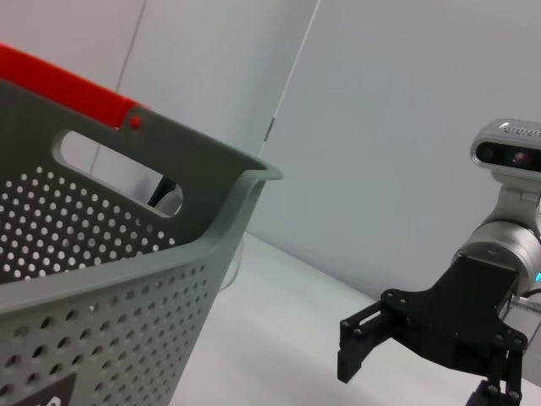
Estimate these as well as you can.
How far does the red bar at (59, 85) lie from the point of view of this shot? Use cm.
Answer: 36.9 centimetres
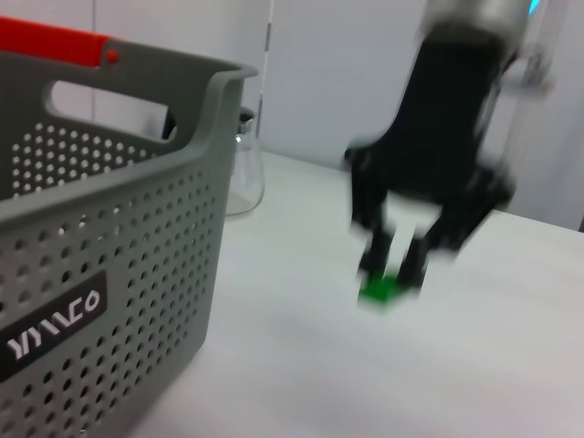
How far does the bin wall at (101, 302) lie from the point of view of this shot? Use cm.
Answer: 24.2 centimetres
